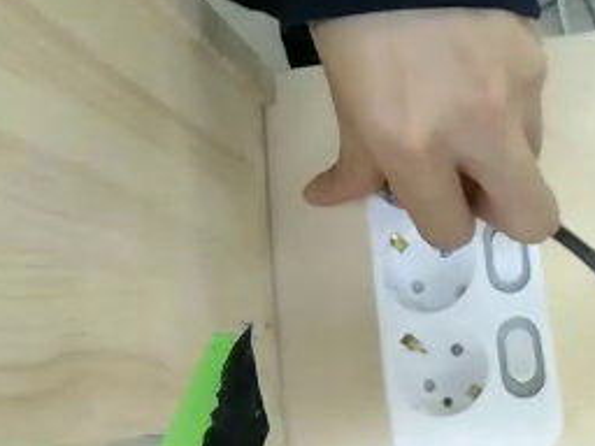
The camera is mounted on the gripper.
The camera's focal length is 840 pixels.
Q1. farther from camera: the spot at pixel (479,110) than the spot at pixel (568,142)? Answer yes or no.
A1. No

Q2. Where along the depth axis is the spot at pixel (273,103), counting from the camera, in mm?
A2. 405 millimetres

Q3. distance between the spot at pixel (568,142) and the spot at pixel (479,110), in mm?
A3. 117 millimetres

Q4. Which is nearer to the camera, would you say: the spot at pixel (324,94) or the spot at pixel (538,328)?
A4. The spot at pixel (538,328)

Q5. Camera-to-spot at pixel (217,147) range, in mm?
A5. 339 millimetres

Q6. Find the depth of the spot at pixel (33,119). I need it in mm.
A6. 207 millimetres

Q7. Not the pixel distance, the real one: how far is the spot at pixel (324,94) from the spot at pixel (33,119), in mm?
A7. 213 millimetres

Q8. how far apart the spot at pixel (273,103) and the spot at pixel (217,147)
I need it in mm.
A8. 75 millimetres

